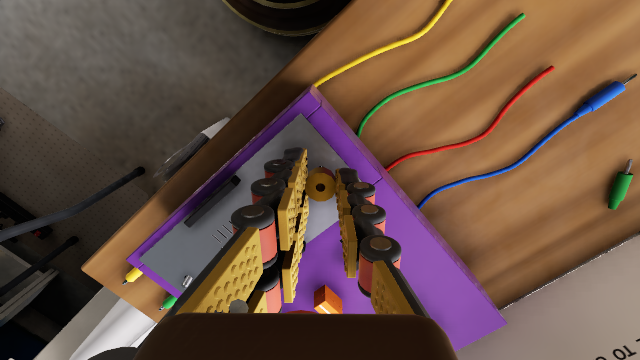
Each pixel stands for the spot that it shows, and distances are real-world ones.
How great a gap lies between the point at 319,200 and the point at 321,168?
0.064 feet

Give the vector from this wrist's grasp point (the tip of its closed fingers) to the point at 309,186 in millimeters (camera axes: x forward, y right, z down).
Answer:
(9, -7, -5)

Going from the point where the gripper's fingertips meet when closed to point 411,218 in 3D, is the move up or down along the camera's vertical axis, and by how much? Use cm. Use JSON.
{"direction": "down", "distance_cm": 2.0}

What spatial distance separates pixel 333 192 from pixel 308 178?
0.017 meters

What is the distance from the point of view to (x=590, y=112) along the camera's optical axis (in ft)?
0.852

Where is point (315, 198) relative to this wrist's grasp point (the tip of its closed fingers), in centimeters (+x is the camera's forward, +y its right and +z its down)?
(1.2, -0.3, 0.3)

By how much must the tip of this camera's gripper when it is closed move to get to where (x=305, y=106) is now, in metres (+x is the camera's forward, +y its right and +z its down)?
(0.024, -0.010, -0.056)

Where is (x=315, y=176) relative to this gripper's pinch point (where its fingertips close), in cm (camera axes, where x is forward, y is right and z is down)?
(0.7, -0.3, -1.1)

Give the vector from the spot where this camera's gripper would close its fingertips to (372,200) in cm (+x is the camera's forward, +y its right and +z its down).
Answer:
(-1.6, 2.6, 0.2)

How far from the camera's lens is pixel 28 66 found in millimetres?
1089

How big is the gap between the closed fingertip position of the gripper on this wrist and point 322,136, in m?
0.049

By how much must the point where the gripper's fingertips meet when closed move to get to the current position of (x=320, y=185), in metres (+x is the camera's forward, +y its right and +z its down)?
(0.019, 0.000, -0.005)

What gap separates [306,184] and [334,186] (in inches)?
0.66

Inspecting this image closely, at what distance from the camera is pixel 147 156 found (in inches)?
47.73

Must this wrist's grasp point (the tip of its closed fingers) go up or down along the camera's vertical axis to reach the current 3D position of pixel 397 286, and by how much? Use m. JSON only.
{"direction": "down", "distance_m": 0.023}

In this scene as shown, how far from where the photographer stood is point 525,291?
1.098 ft

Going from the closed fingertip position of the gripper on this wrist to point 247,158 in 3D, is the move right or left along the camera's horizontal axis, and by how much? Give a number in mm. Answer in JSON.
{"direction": "left", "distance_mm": 51}

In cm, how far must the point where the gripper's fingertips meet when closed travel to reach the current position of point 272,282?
6.9

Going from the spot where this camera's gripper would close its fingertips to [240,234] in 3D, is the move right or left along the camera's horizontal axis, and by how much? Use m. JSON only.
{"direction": "left", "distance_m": 0.025}

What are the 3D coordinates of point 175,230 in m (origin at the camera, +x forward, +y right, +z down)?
(0.227, -0.110, 0.038)
